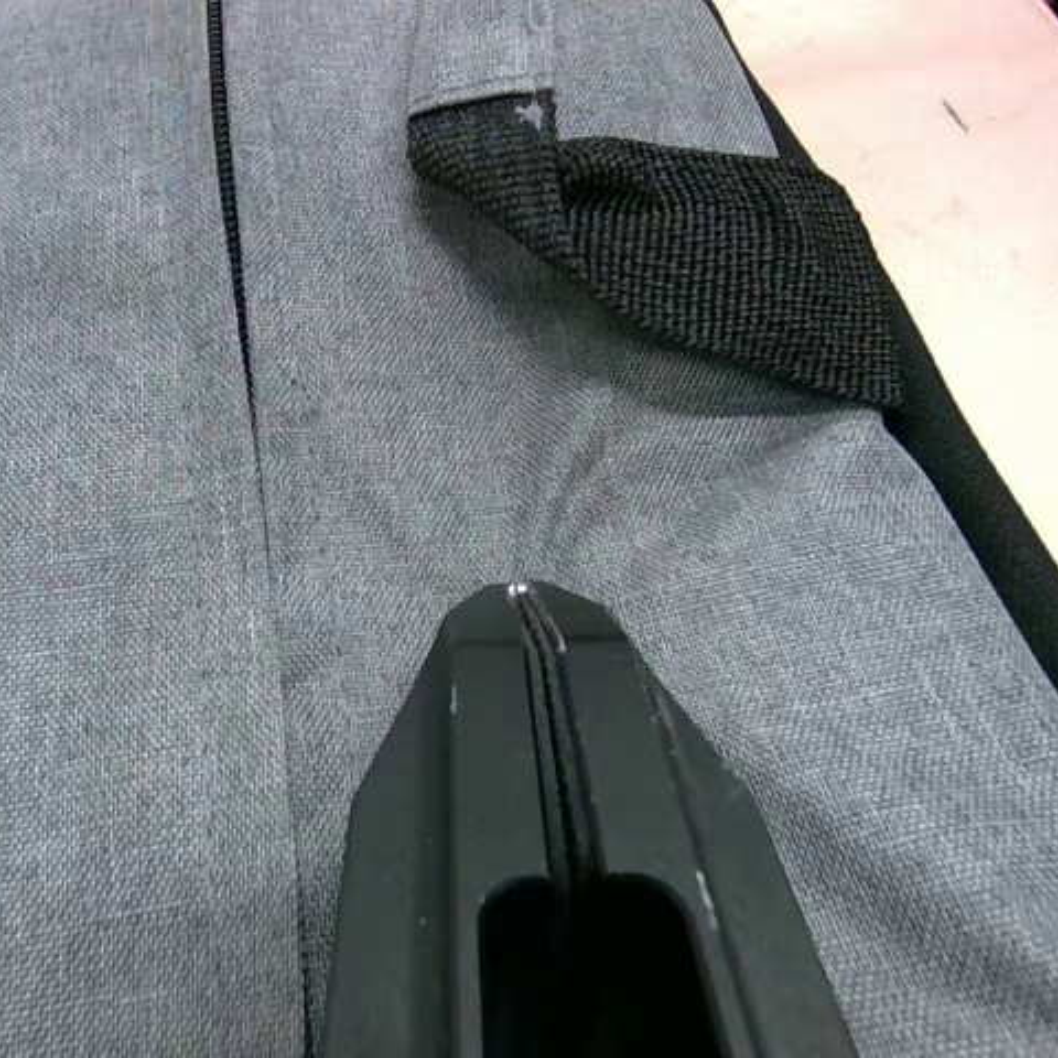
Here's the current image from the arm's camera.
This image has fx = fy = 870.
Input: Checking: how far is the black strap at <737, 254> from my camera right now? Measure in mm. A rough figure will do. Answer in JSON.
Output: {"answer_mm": 113}
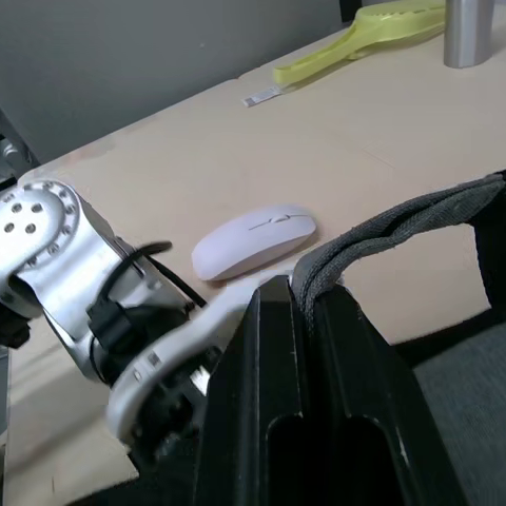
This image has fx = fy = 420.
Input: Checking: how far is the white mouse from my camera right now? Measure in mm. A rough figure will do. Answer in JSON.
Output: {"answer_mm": 340}
